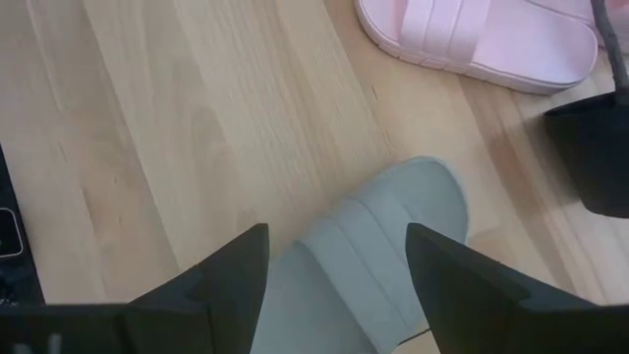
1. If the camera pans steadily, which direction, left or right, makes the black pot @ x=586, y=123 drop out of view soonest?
left
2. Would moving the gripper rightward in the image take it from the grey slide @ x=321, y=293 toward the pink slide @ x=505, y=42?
yes
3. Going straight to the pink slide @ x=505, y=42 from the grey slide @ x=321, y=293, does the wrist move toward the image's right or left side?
right
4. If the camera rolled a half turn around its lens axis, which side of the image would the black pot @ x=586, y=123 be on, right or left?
left
